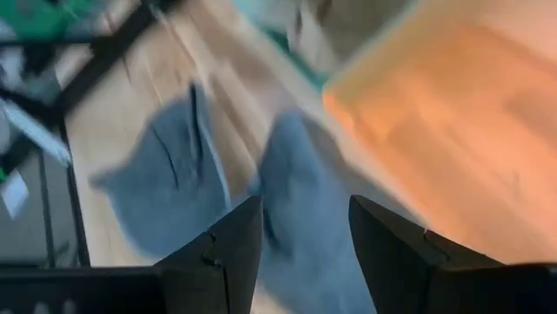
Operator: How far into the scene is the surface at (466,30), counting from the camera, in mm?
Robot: 273 millimeters
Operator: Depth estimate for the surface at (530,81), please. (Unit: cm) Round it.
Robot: 24 centimeters
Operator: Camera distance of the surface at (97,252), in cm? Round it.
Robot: 43 centimeters
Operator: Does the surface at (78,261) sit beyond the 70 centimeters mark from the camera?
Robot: Nope
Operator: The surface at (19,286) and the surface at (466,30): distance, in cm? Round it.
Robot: 35 centimeters
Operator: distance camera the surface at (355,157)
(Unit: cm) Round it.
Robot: 29 centimeters
